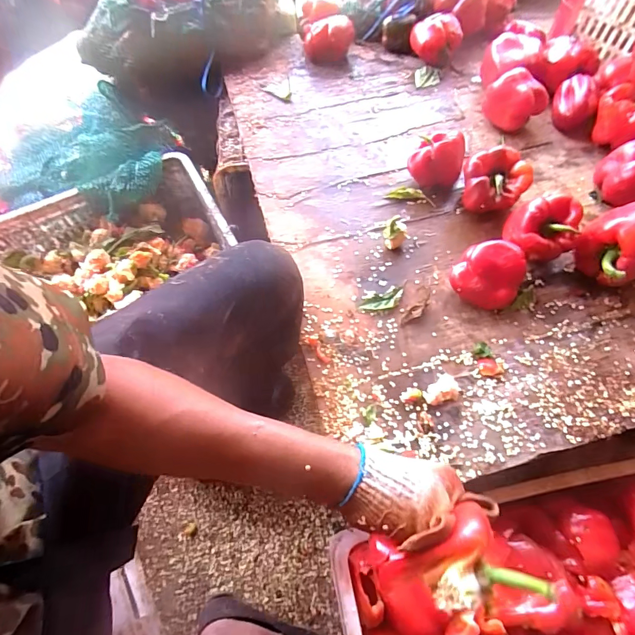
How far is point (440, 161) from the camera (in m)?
0.617
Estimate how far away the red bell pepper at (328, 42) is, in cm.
86.2
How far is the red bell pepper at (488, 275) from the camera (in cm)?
55.3
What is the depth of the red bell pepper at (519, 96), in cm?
72.0
